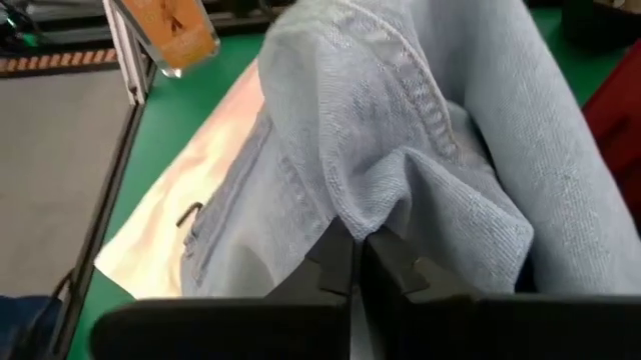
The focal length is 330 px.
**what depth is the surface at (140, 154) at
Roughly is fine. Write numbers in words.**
Fourteen inches.

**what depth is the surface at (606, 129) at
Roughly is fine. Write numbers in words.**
Eleven inches.

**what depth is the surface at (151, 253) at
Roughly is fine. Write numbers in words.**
Twelve inches.

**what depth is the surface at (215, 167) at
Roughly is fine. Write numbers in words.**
Thirteen inches.

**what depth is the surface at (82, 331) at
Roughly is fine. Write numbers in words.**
Eleven inches.

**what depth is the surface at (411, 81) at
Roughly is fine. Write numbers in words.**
Five inches.

